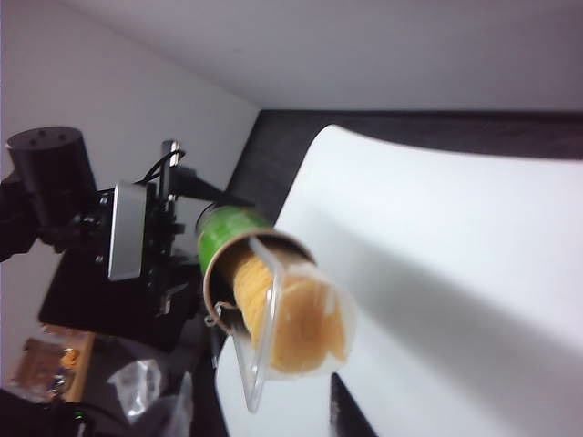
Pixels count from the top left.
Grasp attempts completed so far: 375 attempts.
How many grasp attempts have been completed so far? So far, 375 grasp attempts have been completed.
Estimate the distance that separates the spot at (274, 422) and the desk near (455, 256). 0.30 m
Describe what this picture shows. A black robot gripper is by an open green can with a stack of chips and a clear plastic piece sticking out, over a white tabletop.
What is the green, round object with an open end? A can of chips
Which one is more in the foreground, the spot at (346, 100) or the spot at (405, 106)? the spot at (405, 106)
depth of the desk near (455, 256) 0.35 m
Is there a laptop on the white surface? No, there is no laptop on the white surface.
